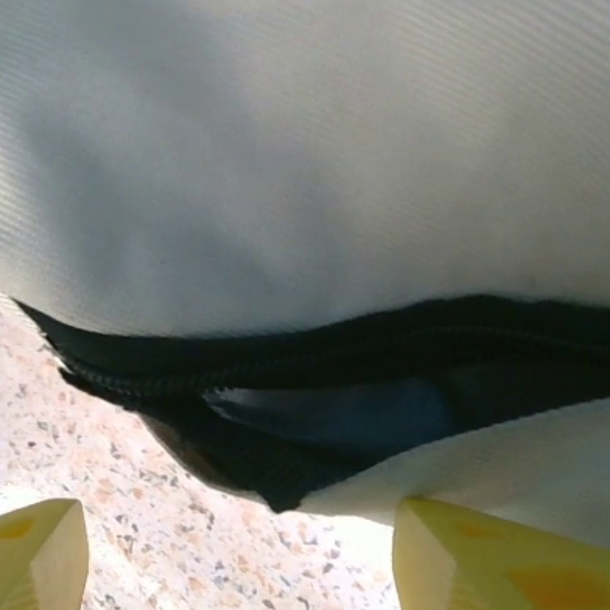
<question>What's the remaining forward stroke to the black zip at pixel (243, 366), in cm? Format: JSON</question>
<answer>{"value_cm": 1.6}</answer>
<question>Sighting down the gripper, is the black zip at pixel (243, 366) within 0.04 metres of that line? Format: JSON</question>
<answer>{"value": true}</answer>
